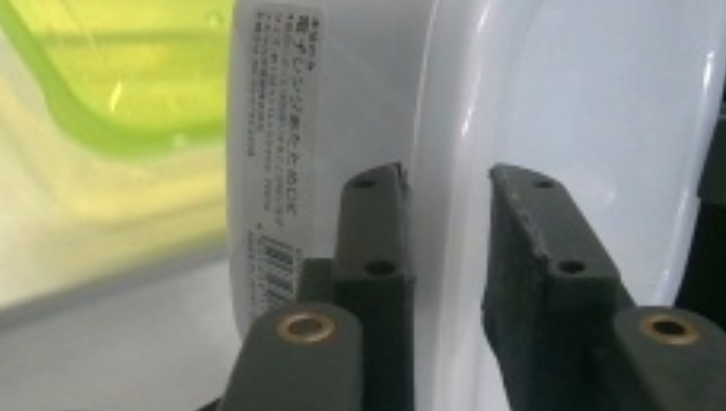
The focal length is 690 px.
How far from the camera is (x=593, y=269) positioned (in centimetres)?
7.8

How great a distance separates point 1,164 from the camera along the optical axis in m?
0.230

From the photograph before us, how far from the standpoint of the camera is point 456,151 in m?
0.109

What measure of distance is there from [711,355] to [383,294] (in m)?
0.036

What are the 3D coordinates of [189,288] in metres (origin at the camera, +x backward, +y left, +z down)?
(-0.457, 0.113, 0.055)

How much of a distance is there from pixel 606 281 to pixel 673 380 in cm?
1.6

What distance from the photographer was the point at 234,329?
1.485 ft

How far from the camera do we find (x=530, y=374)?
3.20 inches

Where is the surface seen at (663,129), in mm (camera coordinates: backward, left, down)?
(-186, -83, -21)

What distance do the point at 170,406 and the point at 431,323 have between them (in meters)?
0.327

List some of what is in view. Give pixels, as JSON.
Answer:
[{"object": "green container", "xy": [84, 36]}]

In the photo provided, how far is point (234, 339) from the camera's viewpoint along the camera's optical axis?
447mm

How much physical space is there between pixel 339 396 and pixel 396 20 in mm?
78

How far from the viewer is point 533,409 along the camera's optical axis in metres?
0.083

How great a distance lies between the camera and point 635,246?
0.195 m
